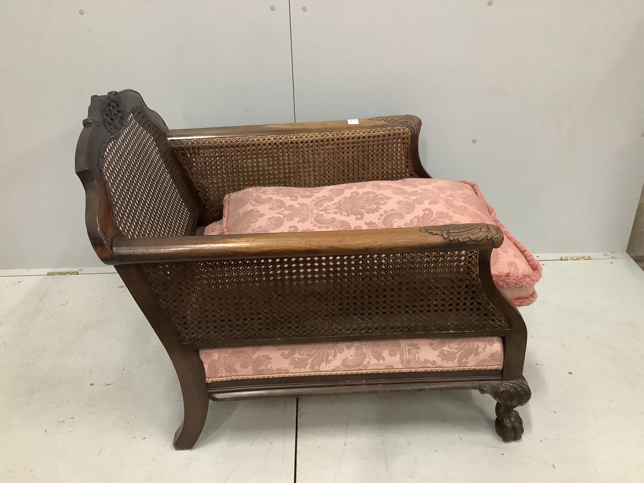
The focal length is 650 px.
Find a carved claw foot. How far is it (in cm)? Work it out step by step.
Position in the image: (507, 406)
Edge pixels: (505, 380), (512, 440)
Size in the image = sqrt((512 - 505)^2 + (440 - 380)^2) = 60 px
Actual size: about 12.2 cm
Distance = focal length * actual size / size in the image = 650 * 12.2 / 60 = 132.2 cm
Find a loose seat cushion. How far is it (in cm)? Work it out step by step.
Position in the image: (382, 214)
Edge pixels: (227, 196), (536, 260)
Size in the image = sqrt((536 - 227)^2 + (260 - 196)^2) = 316 px
Actual size: about 66.8 cm
Distance = focal length * actual size / size in the image = 650 * 66.8 / 316 = 137.4 cm
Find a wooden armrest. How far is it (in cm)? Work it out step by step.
Position in the image: (309, 243)
Edge pixels: (112, 249), (502, 236)
Size in the image = sqrt((502 - 112)^2 + (249 - 236)^2) = 390 px
Actual size: about 66.9 cm
Distance = focal length * actual size / size in the image = 650 * 66.9 / 390 = 111.5 cm
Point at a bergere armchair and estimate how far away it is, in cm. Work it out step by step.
Position in the image: (294, 270)
Edge pixels: (78, 174), (523, 364)
Size in the image = sqrt((523 - 78)^2 + (364 - 174)^2) = 484 px
Actual size: about 93.4 cm
Distance = focal length * actual size / size in the image = 650 * 93.4 / 484 = 125.4 cm
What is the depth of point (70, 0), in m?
1.579
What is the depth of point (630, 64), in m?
1.635
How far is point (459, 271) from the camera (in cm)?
116.9
